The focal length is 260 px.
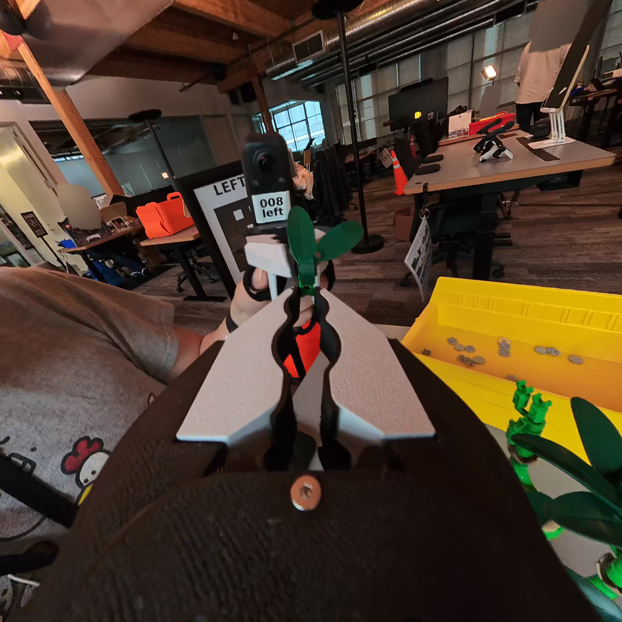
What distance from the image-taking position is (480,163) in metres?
1.41

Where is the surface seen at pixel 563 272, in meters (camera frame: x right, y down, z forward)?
(1.666, -0.255, 1.720)

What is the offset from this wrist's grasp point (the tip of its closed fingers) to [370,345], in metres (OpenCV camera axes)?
(0.023, 0.025, -0.060)

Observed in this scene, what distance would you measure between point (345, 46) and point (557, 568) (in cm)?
278.1

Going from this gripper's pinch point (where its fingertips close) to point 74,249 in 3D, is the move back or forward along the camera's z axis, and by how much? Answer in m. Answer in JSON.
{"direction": "forward", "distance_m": 2.814}

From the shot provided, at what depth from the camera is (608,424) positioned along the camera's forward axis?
11.4 cm

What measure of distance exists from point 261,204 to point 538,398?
264 millimetres

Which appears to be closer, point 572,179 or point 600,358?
point 600,358

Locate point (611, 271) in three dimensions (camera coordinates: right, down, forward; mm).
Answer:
(1861, -244, 1618)

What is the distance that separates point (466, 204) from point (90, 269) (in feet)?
13.53

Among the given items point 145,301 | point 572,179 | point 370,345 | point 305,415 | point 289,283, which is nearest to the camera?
point 370,345

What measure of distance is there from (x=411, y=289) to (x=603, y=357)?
165.2 cm

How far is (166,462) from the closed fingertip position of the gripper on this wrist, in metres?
0.11

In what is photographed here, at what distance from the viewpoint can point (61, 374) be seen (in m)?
0.26

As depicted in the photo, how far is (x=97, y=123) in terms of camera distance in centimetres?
438.5

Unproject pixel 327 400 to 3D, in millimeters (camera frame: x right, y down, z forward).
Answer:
(5, 25, 73)

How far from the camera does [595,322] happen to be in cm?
36.6

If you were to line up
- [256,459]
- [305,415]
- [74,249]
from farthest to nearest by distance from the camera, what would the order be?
[74,249] → [305,415] → [256,459]

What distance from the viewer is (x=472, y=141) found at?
2401mm

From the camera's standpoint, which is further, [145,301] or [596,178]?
[596,178]

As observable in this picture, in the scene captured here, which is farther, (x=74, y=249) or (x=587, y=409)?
(x=74, y=249)

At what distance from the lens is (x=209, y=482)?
0.05 meters

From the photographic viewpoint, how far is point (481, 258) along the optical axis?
4.654ft

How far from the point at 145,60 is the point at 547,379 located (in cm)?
710.0

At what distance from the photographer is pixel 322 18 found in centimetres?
204.4

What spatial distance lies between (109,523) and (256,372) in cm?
4.4

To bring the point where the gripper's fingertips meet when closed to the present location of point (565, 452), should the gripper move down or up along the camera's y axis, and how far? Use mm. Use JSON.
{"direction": "down", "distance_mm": 68}
